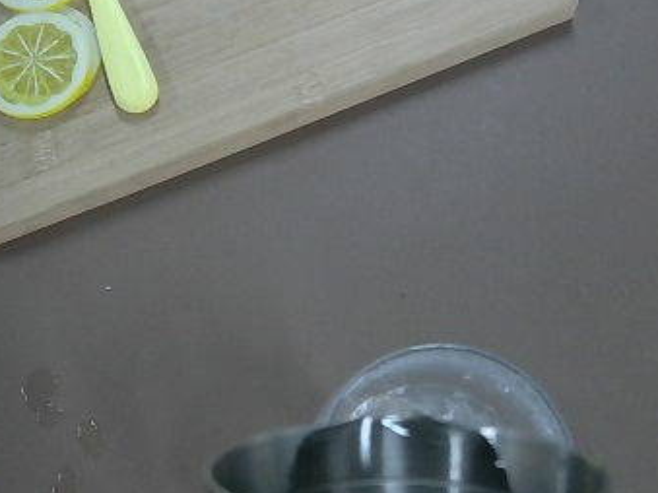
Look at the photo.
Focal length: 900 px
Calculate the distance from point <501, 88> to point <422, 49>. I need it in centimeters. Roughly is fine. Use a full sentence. A string stretched from point <501, 88> to point <422, 49> would measure 5 cm.
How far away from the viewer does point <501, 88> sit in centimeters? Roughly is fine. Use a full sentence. Point <501, 88> is at a depth of 46 cm.
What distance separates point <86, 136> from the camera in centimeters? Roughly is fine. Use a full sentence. The depth of point <86, 136> is 45 cm.
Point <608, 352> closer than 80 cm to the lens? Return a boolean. True
